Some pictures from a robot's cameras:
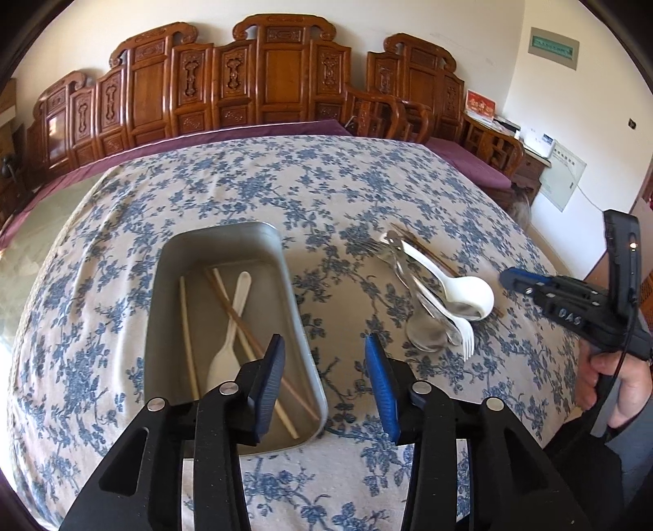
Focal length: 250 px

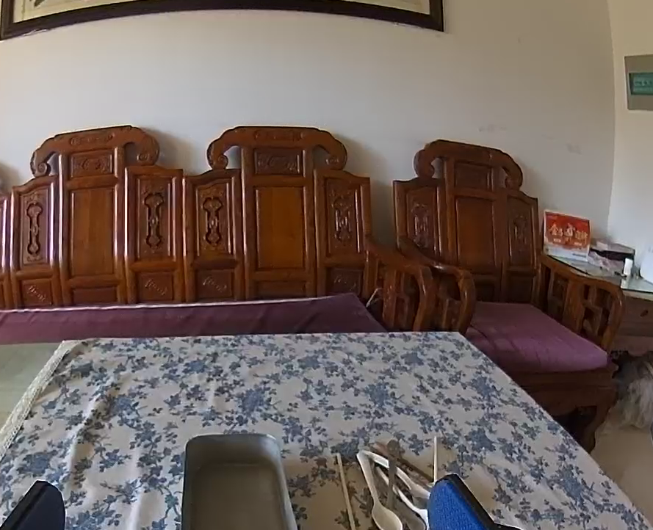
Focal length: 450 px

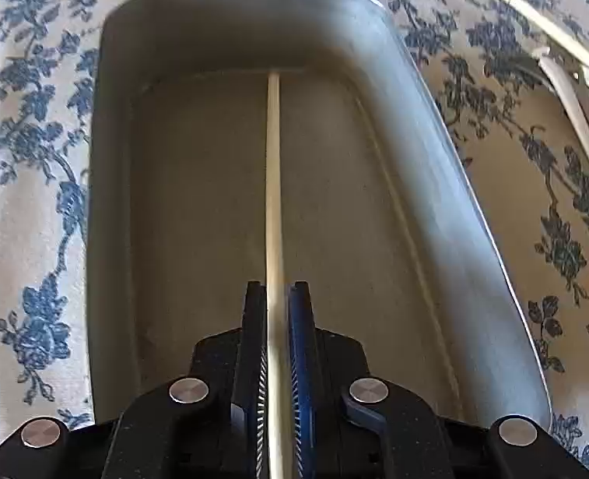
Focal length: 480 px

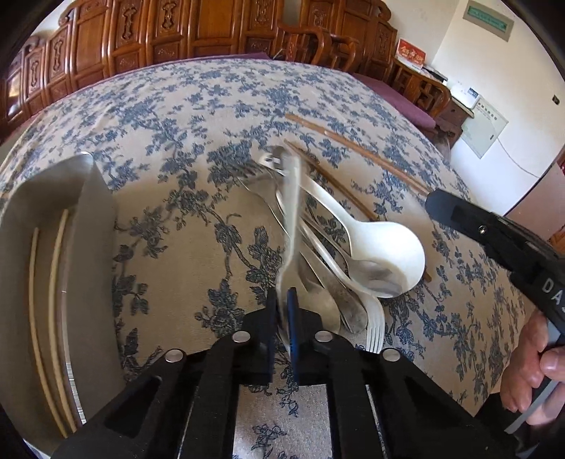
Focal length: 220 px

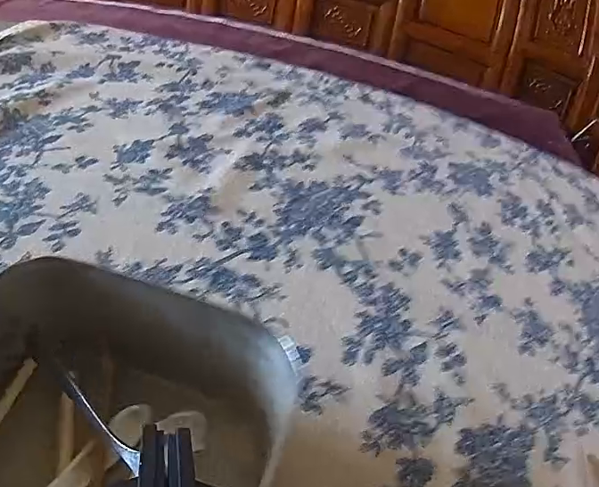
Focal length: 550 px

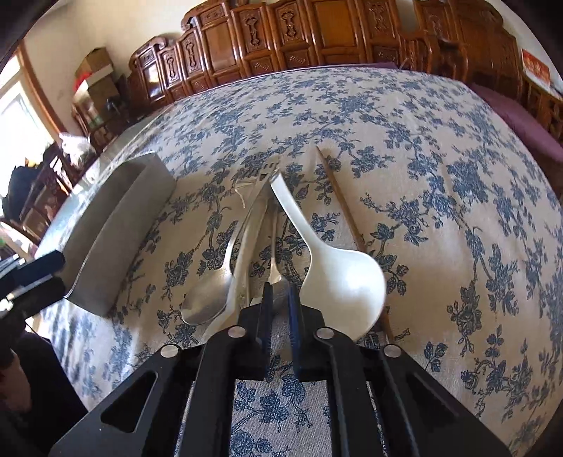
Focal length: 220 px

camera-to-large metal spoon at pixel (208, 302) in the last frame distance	6in
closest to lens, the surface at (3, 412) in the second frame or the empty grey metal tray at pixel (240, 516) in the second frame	the empty grey metal tray at pixel (240, 516) in the second frame
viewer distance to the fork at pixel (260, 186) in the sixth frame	8in
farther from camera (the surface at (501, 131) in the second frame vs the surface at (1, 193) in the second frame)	the surface at (501, 131) in the second frame
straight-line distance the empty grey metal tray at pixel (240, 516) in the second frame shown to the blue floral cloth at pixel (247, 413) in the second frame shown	9in
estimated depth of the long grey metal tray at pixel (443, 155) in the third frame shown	6in
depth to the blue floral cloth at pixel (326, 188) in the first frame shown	16in
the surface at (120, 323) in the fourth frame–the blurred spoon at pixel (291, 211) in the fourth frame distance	6in
